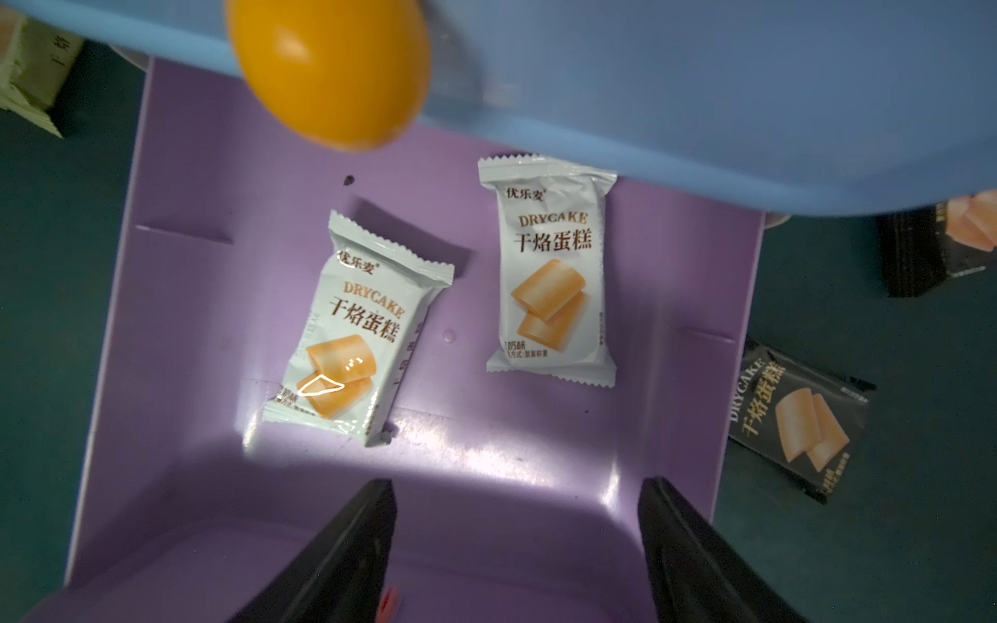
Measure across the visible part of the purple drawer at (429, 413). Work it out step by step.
Actual size ≈ 20.7 cm
Edge pixels: (105, 342), (718, 477)
Size in pixels = sqrt((718 - 105)^2 + (477 - 342)^2) = 628 px
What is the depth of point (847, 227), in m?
0.163
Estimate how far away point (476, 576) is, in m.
0.160
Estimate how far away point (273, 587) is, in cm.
6.2
